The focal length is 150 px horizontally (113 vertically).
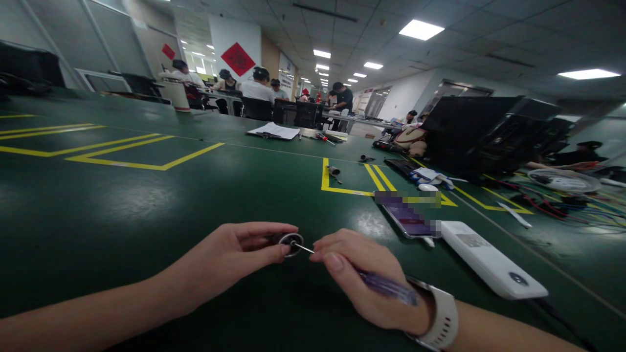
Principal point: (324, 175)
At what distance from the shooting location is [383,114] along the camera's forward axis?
7.434 m

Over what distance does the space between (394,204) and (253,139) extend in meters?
0.666

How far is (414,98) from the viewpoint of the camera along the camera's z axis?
215.96 inches

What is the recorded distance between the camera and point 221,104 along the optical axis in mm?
3888

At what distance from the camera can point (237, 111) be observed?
8.666 feet

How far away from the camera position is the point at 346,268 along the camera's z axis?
0.404 ft

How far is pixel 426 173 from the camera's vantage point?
561 millimetres

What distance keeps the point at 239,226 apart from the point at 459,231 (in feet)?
1.281

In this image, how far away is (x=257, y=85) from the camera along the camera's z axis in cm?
208.6

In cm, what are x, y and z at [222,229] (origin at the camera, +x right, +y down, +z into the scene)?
(-9.9, 7.0, 14.8)

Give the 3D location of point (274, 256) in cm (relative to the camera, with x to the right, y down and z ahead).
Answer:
(-4.8, 10.4, 14.7)

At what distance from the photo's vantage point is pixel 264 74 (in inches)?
82.22

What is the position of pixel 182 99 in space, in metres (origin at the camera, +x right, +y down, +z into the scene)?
(-0.809, -0.579, 0.868)

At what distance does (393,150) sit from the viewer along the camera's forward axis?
885mm
